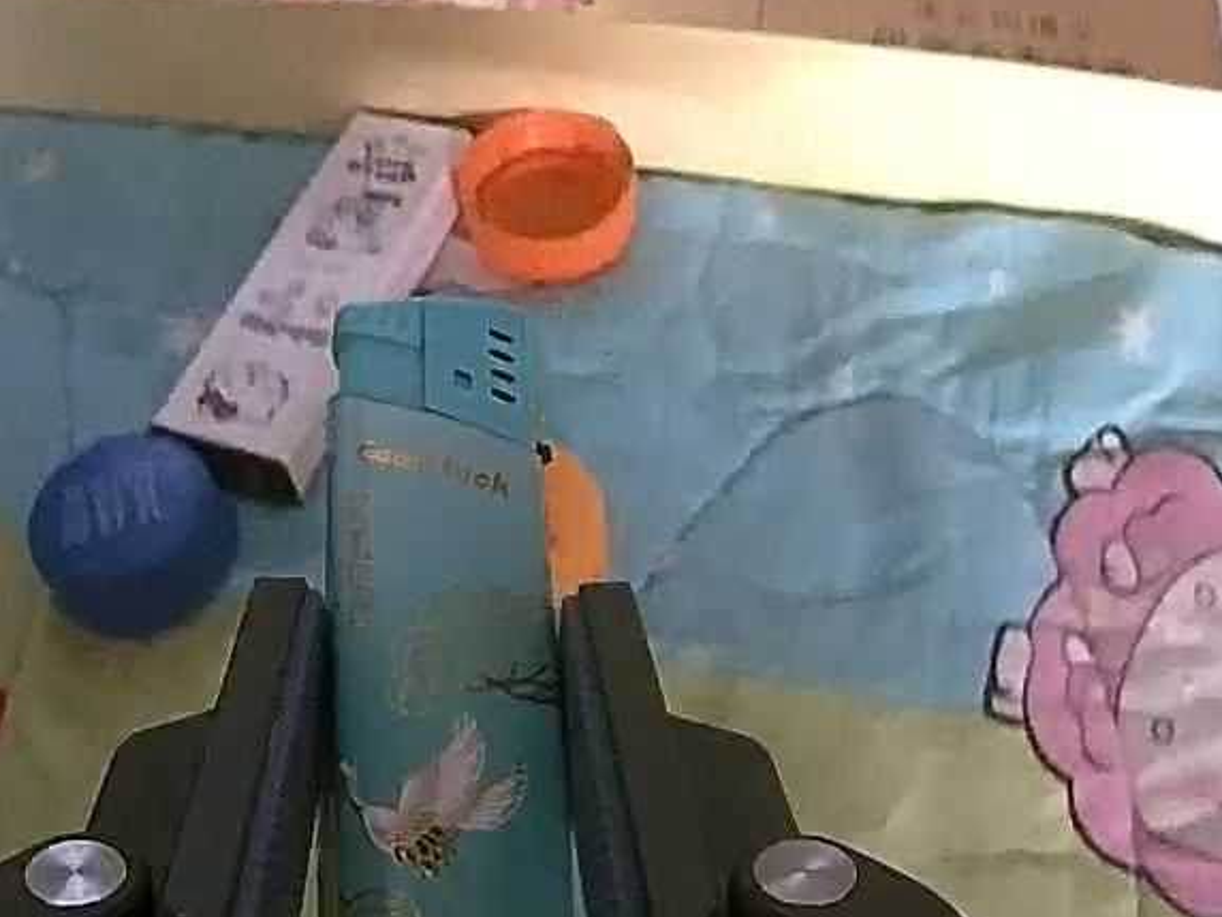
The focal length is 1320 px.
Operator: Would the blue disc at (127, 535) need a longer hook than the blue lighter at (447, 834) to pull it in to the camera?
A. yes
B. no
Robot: A
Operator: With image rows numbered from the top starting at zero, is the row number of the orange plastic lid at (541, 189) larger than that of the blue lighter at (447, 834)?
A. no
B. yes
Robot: A
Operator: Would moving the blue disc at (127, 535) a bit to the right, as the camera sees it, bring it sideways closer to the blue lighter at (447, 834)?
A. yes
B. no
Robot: A
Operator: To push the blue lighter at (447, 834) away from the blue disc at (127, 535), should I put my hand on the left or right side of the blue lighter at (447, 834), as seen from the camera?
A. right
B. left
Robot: B
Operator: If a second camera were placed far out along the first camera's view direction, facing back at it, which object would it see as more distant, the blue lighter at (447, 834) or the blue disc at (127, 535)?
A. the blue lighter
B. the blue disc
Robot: A
